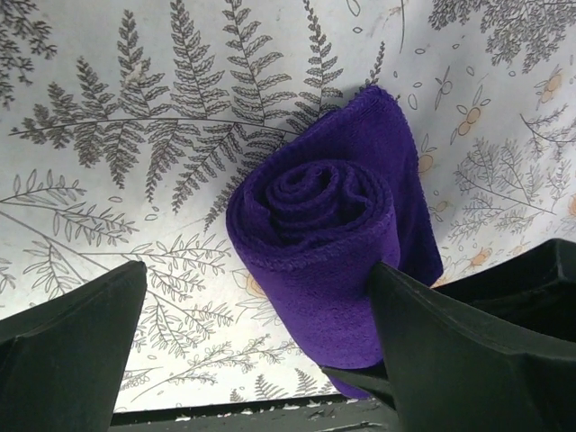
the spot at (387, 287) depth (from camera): 0.13 m
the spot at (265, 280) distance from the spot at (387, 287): 0.04 m
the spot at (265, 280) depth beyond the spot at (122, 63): 0.02 m
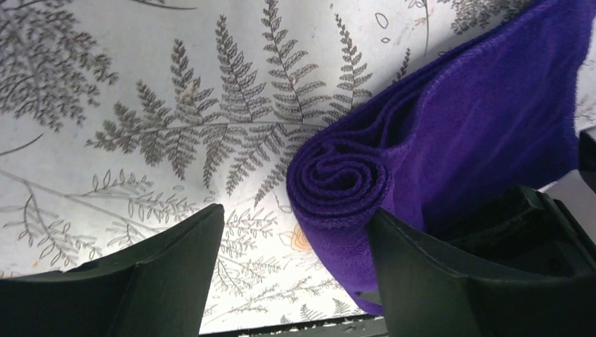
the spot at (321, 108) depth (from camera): 0.15 m
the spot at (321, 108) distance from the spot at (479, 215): 0.14 m
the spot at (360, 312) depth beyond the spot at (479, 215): 0.11 m
